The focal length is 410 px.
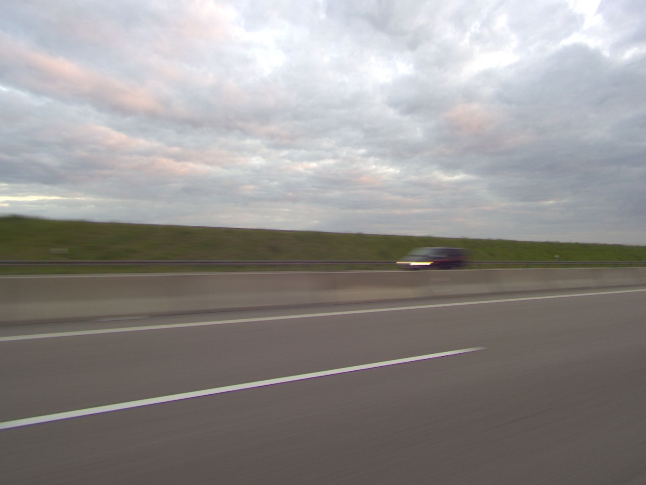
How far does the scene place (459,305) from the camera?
11.0 m

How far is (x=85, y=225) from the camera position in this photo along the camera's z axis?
2968cm

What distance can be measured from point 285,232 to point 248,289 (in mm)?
29367

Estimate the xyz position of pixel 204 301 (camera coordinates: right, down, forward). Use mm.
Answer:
(-2631, 1256, 8923)

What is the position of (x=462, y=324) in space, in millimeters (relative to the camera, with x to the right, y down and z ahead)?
(2760, 1567, 8214)

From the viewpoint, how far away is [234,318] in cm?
837

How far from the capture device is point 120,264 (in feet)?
79.1

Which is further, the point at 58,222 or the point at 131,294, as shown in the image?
the point at 58,222

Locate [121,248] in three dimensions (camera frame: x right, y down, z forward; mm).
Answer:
(-14579, 390, 28845)

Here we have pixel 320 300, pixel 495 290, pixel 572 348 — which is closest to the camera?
pixel 572 348

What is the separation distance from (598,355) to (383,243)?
37.6 meters

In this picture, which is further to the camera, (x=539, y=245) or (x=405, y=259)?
(x=539, y=245)

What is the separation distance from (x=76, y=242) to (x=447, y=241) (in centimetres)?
3875

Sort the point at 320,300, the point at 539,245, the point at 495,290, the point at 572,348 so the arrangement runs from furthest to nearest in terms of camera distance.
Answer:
the point at 539,245, the point at 495,290, the point at 320,300, the point at 572,348

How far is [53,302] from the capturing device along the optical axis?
7.51 meters

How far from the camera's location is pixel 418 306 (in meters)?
10.6

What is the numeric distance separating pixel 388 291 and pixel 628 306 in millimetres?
6517

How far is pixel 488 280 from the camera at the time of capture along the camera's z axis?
47.0 feet

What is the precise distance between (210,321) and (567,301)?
1034 cm

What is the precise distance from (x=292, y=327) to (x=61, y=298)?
14.6 feet

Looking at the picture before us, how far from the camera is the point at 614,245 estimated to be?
2774 inches

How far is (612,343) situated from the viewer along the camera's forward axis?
6873mm

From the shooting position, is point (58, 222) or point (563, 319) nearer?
point (563, 319)
